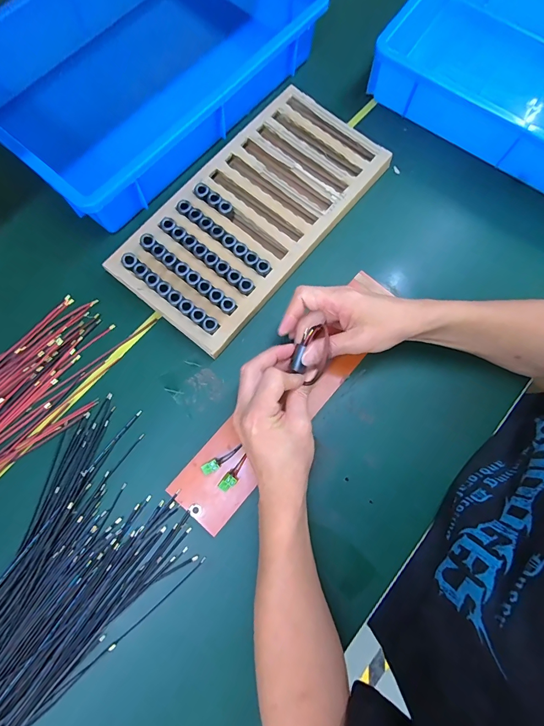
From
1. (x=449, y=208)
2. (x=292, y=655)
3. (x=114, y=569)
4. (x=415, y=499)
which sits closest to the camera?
(x=292, y=655)

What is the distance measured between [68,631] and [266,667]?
201 mm

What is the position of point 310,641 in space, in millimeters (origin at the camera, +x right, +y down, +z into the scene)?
(33, 242, 309)

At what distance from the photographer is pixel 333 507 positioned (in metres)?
0.394

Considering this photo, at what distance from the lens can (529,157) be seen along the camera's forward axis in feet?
1.499

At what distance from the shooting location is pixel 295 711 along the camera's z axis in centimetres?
28.4

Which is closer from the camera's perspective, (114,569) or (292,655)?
(292,655)

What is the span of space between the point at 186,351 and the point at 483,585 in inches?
14.00

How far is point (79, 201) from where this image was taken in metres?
0.388

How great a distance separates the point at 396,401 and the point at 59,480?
39.1 cm

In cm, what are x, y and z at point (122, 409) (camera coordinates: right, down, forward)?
(-17.3, 5.4, 41.2)

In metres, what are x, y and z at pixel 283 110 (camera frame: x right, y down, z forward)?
(0.015, -0.341, 0.482)

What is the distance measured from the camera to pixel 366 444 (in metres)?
0.415

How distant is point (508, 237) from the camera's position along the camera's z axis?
49.7 cm

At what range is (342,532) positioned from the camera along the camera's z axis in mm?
386

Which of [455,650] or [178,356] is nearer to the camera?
[455,650]

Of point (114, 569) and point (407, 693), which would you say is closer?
point (407, 693)

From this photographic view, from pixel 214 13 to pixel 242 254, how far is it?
0.432 metres

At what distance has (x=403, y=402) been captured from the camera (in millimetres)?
427

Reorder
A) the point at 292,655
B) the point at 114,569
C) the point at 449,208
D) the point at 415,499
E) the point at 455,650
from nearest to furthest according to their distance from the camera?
the point at 455,650, the point at 292,655, the point at 114,569, the point at 415,499, the point at 449,208

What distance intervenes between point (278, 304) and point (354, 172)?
215mm

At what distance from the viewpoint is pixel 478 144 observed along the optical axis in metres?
0.483

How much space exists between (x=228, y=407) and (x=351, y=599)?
0.236 meters
